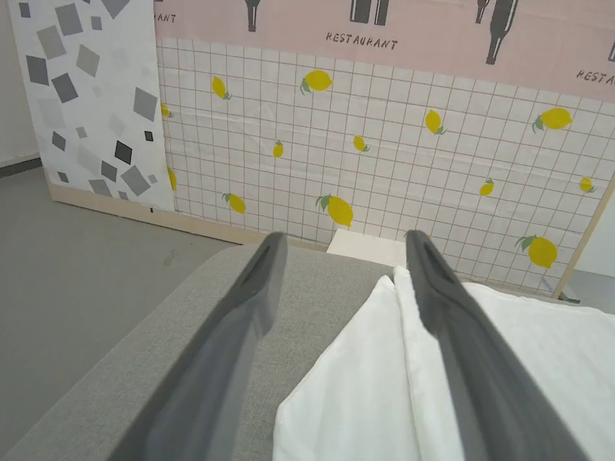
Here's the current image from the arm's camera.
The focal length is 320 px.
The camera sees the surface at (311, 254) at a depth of 18.7 inches.
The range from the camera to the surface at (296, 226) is 40.9 inches.
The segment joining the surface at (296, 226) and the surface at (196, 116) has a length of 17.8 inches.
